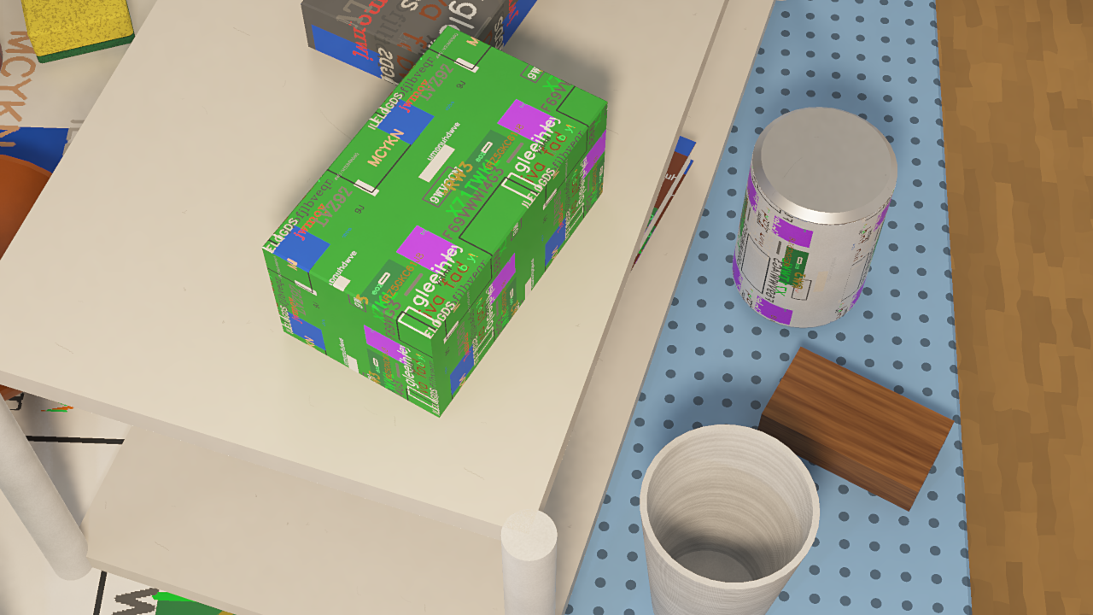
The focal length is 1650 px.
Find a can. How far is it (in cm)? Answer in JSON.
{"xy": [812, 215], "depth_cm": 82.0}
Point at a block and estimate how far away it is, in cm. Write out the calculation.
Position in the image: (855, 428)
Endpoints: (776, 389), (931, 466)
Apparent size = √((931 − 776)² + (466 − 389)²) = 173 px
True size ≈ 8.8 cm
Distance = focal length × true size ÷ apparent size = 1650 × 8.8 ÷ 173 = 83.9 cm
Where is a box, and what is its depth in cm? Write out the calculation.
Position in the image: (439, 219)
Endpoints: (331, 358), (540, 70)
Apparent size = √((540 − 331)² + (358 − 70)²) = 356 px
True size ≈ 14.0 cm
Distance = focal length × true size ÷ apparent size = 1650 × 14.0 ÷ 356 = 64.9 cm
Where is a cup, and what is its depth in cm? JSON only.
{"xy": [725, 521], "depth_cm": 81.3}
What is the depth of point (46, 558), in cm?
81.2
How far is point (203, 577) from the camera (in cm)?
81.8
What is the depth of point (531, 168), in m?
0.62
